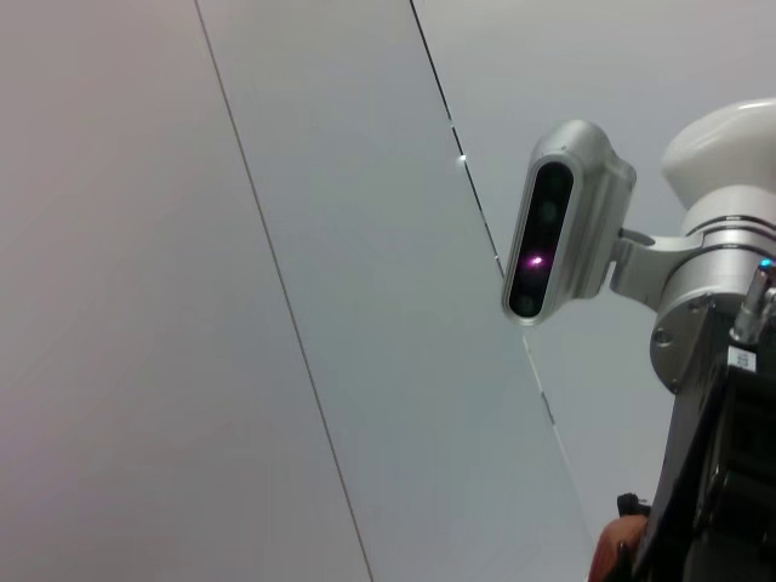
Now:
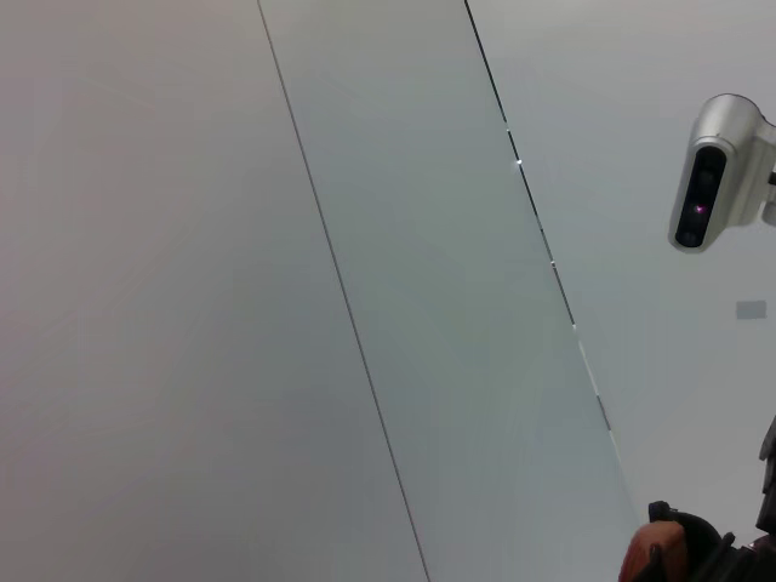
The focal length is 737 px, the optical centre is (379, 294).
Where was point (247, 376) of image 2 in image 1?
[183, 383]
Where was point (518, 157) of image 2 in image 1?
[462, 152]
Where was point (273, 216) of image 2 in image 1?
[210, 214]
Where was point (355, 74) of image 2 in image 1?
[295, 67]
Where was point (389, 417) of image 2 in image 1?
[334, 421]
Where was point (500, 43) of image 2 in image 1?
[442, 38]
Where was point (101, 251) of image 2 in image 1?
[21, 253]
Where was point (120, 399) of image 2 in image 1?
[44, 411]
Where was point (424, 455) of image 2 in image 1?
[370, 458]
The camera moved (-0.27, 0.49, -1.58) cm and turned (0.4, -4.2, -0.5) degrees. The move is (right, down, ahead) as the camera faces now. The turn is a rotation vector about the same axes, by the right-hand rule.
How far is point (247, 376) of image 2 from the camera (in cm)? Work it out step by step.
Same point in image 1: (183, 383)
Lens distortion: small
Corrected for the turn = (183, 383) rotated by (-0.4, 4.2, 0.5) degrees = (239, 385)
Parallax in y = 385 - 376 = 9 px, too small to triangulate
Depth by eye ≈ 54.5 cm
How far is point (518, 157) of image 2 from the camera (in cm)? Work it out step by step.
Same point in image 1: (462, 152)
Lens distortion: small
Corrected for the turn = (462, 152) rotated by (-0.4, 4.2, 0.5) degrees = (518, 157)
Parallax in x = 518 - 518 = 0 px, too small to triangulate
Depth by eye ≈ 84.5 cm
